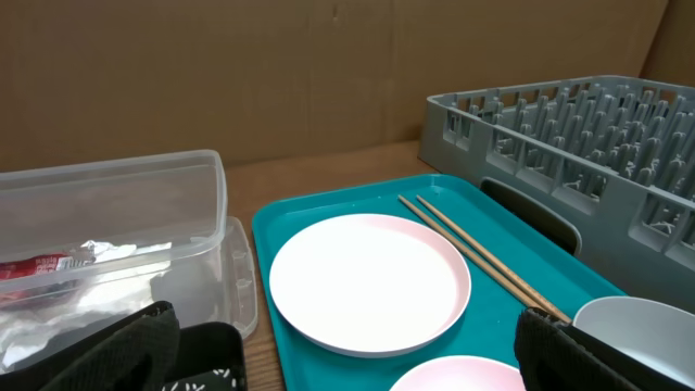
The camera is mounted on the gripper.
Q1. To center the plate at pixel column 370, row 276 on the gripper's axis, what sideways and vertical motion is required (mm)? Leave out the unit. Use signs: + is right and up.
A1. [+22, -153]

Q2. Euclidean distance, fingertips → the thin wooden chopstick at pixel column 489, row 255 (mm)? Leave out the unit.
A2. 318

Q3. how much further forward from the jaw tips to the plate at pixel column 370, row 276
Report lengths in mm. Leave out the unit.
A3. 210

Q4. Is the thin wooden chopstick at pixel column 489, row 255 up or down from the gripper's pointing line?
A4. down

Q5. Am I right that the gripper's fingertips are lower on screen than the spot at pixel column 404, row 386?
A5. no

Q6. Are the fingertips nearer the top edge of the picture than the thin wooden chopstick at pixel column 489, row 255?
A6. no

